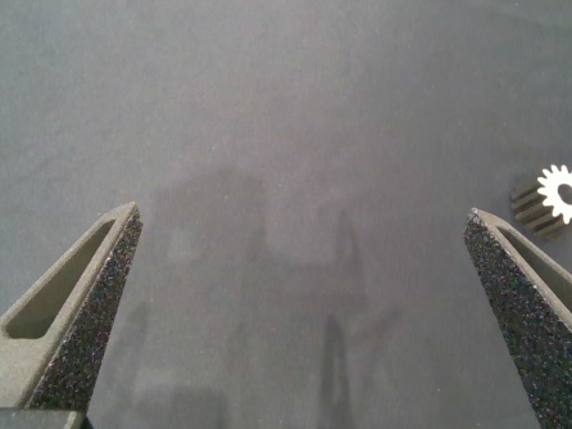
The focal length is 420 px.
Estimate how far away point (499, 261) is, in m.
0.105
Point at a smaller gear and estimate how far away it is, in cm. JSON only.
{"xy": [554, 203], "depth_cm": 25.4}
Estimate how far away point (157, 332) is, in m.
0.209
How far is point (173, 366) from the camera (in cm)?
20.5
